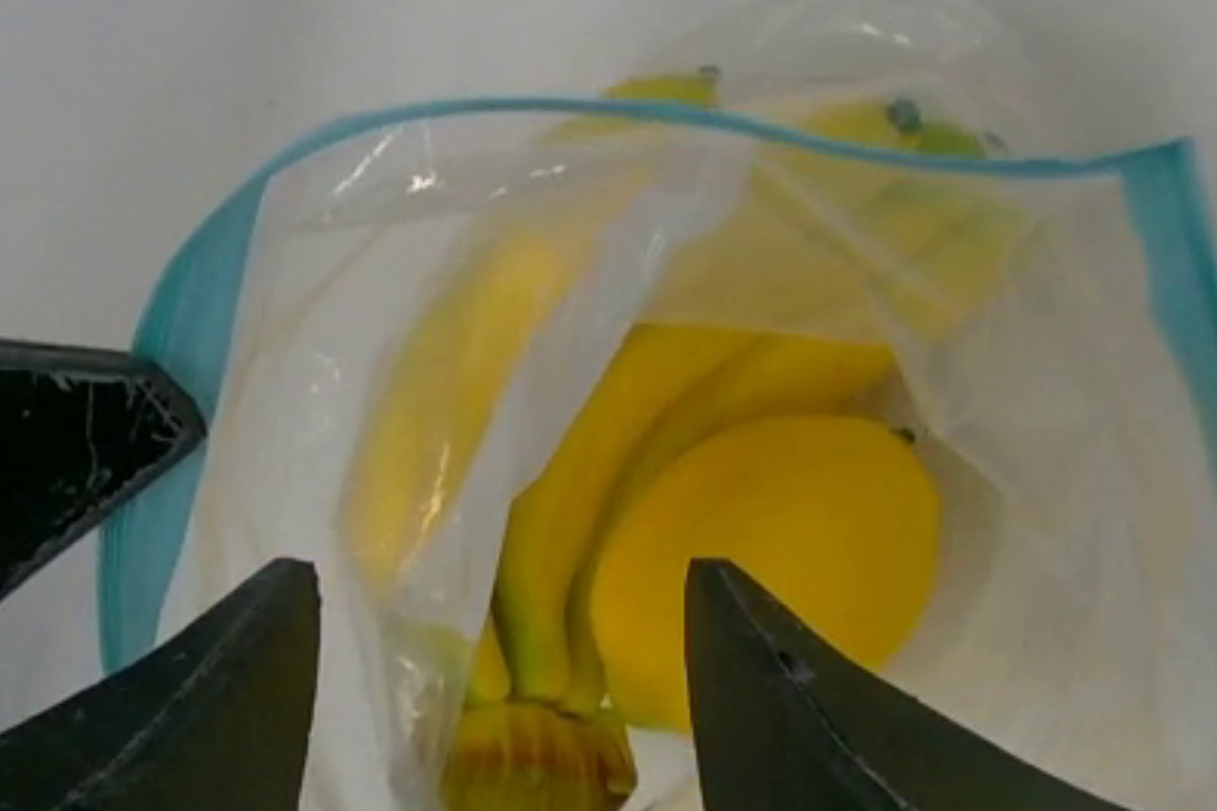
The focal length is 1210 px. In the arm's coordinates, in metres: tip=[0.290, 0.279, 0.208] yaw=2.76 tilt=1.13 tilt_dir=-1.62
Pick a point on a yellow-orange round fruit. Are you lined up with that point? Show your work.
Yellow-orange round fruit: at (774, 550)
Where the gripper would land if lowered vertically: (870, 595)
Gap right in the image ≈ -0.015 m
Gap up in the image ≈ 0.010 m
Image right, in the arm's axes = (cos(yaw), sin(yaw)) = (cos(2.76), sin(2.76)) = (-0.928, 0.372)
Image up, in the arm's axes = (-sin(yaw), cos(yaw)) = (-0.372, -0.928)
Move = gap right × image right + gap up × image up = -0.015 × (-0.928, 0.372) + 0.010 × (-0.372, -0.928) = (0.010, -0.015) m
Goal = tip + move = (0.290, 0.279) + (0.010, -0.015) = (0.300, 0.264) m
Length of the move = √(0.010² + (-0.015)²) = 0.018 m
Lined up (within 0.02 m)? 0.018 < 0.02, so yes
